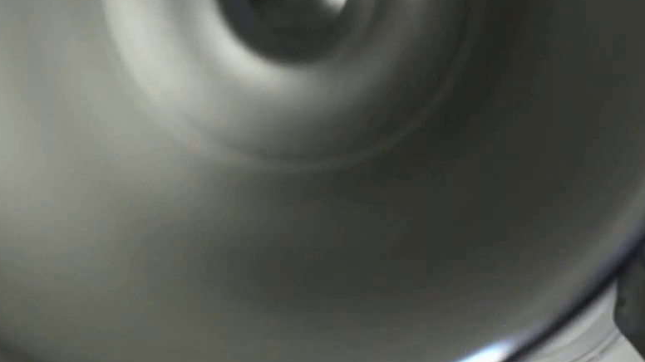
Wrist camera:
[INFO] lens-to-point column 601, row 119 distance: 6.6 centimeters.
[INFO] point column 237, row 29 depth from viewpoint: 12.8 centimeters.
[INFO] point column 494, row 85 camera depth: 9.8 centimeters.
